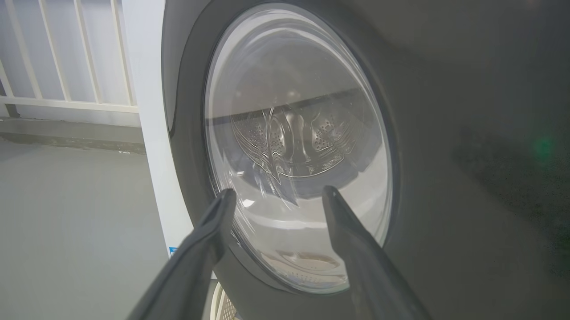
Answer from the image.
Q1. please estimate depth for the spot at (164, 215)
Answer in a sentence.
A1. The picture puts the spot at (164, 215) at a depth of 0.481 m.

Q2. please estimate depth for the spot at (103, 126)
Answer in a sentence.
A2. The picture puts the spot at (103, 126) at a depth of 1.258 m.

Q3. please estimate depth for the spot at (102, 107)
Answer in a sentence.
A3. The picture puts the spot at (102, 107) at a depth of 1.152 m.

